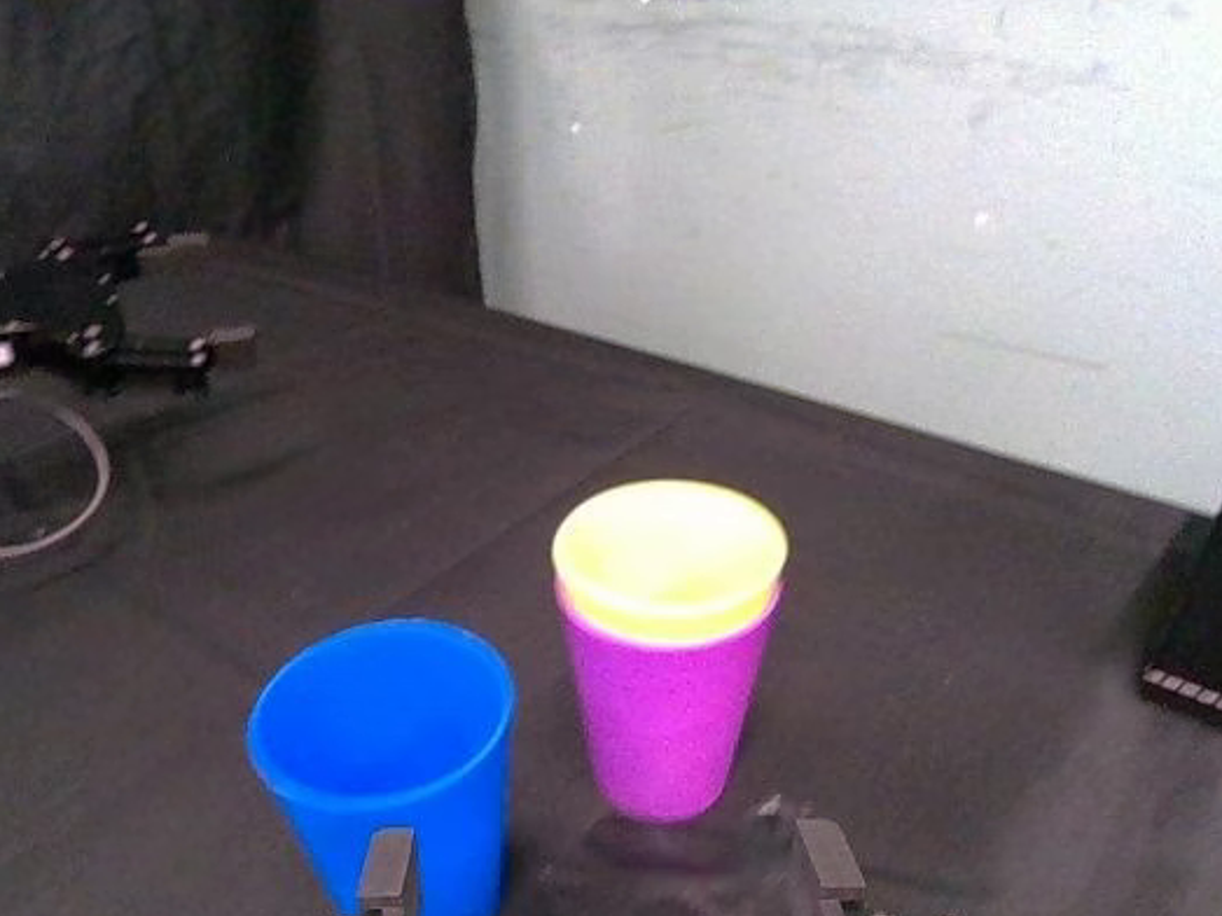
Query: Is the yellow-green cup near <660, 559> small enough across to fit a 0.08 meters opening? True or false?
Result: true
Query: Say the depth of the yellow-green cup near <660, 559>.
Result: approximately 0.256 meters
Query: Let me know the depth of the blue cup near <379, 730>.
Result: approximately 0.265 meters
